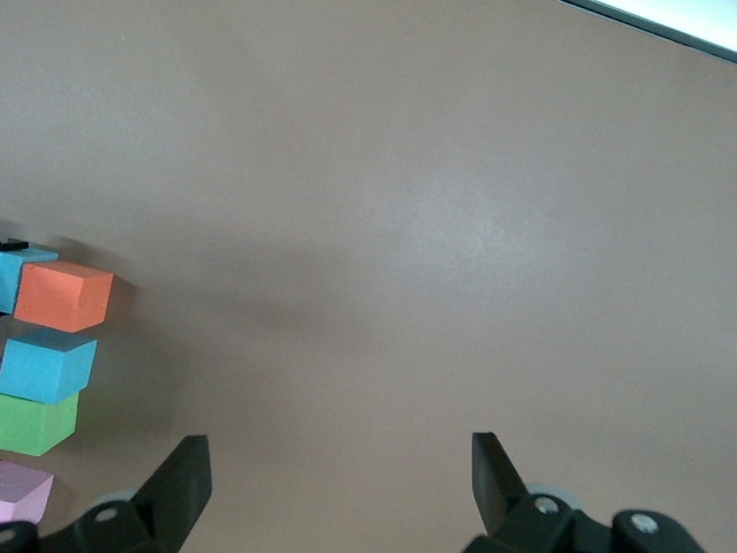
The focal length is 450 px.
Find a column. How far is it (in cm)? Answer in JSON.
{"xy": [68, 295], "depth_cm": 45.2}
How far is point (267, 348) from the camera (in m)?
0.53
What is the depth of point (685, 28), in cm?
50.2
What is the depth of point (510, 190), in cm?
51.6
